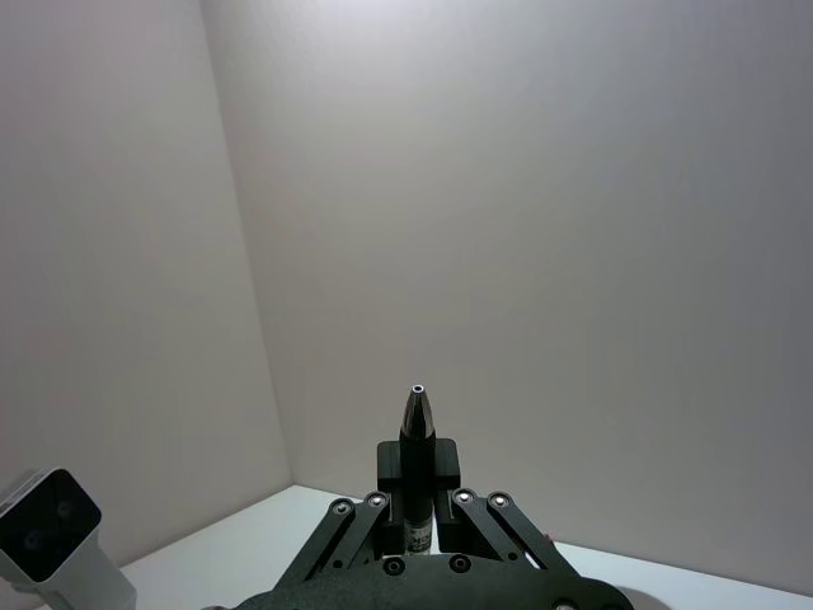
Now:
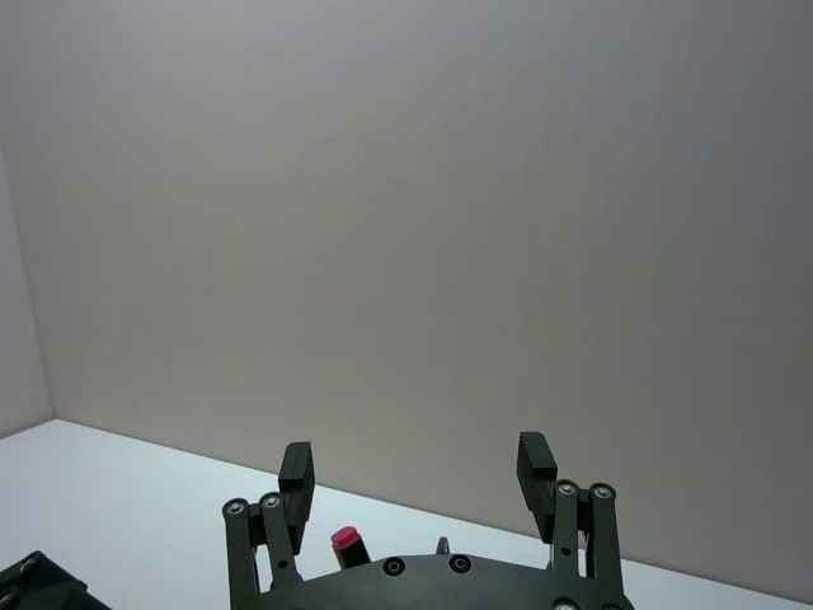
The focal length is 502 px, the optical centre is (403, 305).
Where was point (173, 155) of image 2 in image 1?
[371, 275]
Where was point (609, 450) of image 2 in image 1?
[784, 487]
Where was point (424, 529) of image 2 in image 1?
[613, 570]
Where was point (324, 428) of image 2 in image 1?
[510, 482]
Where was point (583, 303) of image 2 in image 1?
[727, 352]
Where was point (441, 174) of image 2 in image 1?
[581, 262]
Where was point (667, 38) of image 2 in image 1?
[754, 130]
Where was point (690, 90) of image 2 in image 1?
[786, 165]
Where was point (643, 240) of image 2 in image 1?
[772, 292]
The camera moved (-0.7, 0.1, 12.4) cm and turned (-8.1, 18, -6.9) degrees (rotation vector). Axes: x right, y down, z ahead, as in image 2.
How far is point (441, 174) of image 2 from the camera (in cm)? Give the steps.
In image 1: (581, 262)
Lens distortion: small
With the camera's turn undone = (581, 262) rotated by (8.1, -18, 6.9) degrees = (426, 205)
Parallax in y = 205 - 174 = 31 px
Pixels from centre = 205 - 305 = -100 px
Depth = (focal length * move down - pixels from centre * move ahead) / parallax = (502 * 0.1 - (-100) * 12.4) / 31 = (50.2 - (-1240)) / 31 = 1290.2 / 31 = 41.6 cm
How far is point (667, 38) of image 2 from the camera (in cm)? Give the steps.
In image 1: (754, 130)
Lens distortion: small
With the camera's turn undone = (754, 130) rotated by (8.1, -18, 6.9) degrees = (587, 111)
Parallax in x = 587 - 667 = -80 px
Pixels from centre = 587 - 403 = 184 px
Depth = (focal length * move right - pixels from centre * move ahead) / parallax = (502 * (-0.7) - 184 * 12.4) / (-80) = (-351.4 - 2281.6) / (-80) = -2633 / (-80) = 32.9 cm
